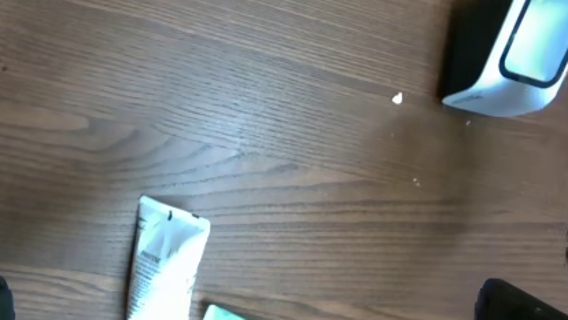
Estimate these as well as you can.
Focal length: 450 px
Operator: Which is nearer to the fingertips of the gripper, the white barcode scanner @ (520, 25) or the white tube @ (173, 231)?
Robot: the white tube
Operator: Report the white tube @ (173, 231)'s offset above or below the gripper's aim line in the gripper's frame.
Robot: down: 13.4 cm
